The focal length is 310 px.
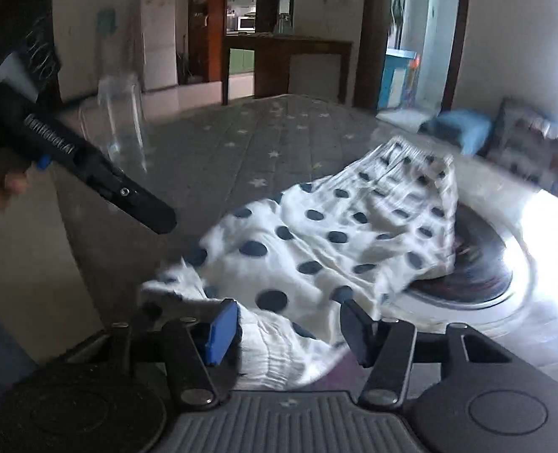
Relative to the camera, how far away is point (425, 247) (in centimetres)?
31.2

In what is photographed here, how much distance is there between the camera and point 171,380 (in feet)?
0.204

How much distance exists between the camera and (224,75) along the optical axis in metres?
2.521

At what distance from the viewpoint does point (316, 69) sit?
259.2 centimetres

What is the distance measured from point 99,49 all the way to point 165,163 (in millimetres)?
4231

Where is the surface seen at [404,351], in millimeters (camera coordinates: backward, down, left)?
(-72, 33, -33)

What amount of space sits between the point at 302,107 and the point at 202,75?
412.8cm

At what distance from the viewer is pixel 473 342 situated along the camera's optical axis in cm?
7.2

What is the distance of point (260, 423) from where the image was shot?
0.049 meters

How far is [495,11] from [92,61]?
175.77 inches

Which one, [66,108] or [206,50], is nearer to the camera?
[66,108]

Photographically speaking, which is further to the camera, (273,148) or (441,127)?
(441,127)

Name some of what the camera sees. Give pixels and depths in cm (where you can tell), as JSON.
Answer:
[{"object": "garment", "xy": [330, 233], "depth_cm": 32.6}, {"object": "clear glass jug", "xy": [120, 119]}]

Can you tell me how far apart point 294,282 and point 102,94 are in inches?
18.58

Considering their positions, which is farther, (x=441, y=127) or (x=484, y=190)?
(x=441, y=127)

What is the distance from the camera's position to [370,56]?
2240mm

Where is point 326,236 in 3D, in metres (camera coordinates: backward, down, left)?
(-0.320, 0.010, -0.049)

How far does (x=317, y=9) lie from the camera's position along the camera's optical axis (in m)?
2.320
